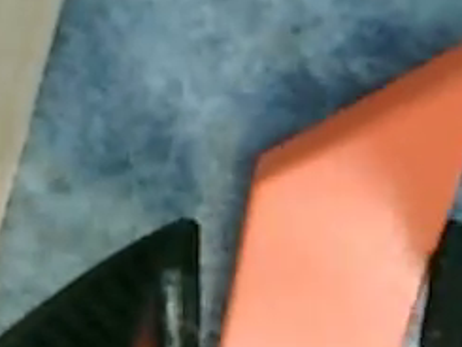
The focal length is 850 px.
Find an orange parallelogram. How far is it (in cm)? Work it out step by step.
Location: (351, 200)
Edges: (249, 198), (427, 260)
Apparent size = √((427 - 249)² + (260 - 198)²) = 188 px
Physical size ≈ 2.5 cm
Distance from the camera = focal length · physical size / apparent size = 850 · 2.5 / 188 = 11.3 cm
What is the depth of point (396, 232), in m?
0.111
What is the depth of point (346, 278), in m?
0.114
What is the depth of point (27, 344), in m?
0.095
